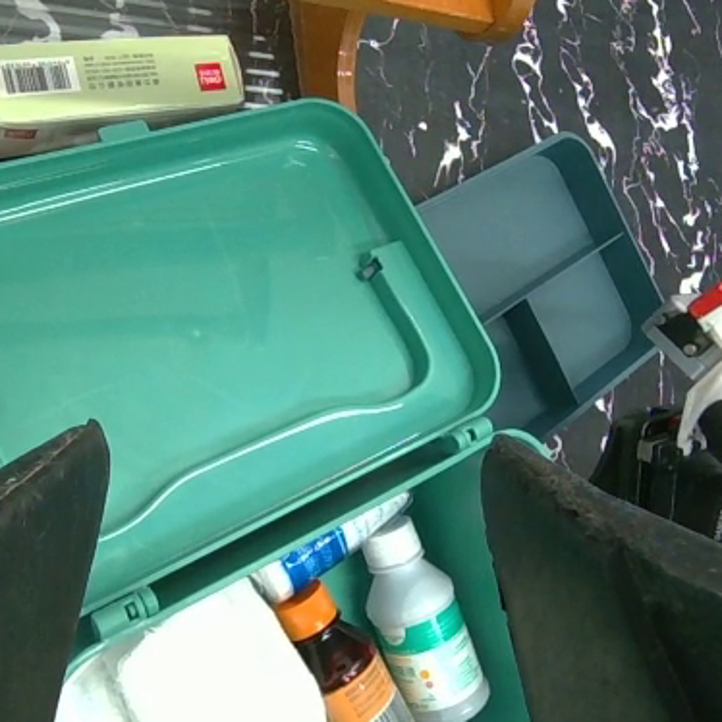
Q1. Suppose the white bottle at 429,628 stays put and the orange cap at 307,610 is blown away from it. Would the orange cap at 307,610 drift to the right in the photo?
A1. no

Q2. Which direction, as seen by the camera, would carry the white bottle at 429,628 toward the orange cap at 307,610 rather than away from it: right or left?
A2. left

